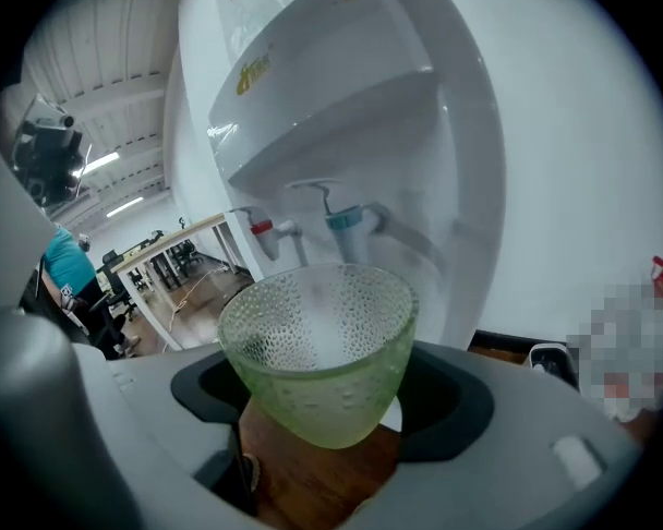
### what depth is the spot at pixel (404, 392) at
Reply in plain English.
The spot at pixel (404, 392) sits 6.8 centimetres from the camera.

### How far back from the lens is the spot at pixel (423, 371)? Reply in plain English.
As far as I can tell, the spot at pixel (423, 371) is 5.7 centimetres from the camera.

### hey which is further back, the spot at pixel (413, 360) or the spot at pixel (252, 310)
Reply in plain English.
In terms of distance to the camera, between the spot at pixel (413, 360) and the spot at pixel (252, 310) the larger belongs to the spot at pixel (252, 310).

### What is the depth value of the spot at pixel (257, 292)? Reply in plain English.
The camera's distance to the spot at pixel (257, 292) comes out to 9.5 centimetres.

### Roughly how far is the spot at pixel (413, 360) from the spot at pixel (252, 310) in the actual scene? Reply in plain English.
The spot at pixel (413, 360) and the spot at pixel (252, 310) are 9.0 centimetres apart.

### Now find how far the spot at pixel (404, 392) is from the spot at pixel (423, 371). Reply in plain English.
The vector from the spot at pixel (423, 371) to the spot at pixel (404, 392) has a length of 2.2 centimetres.

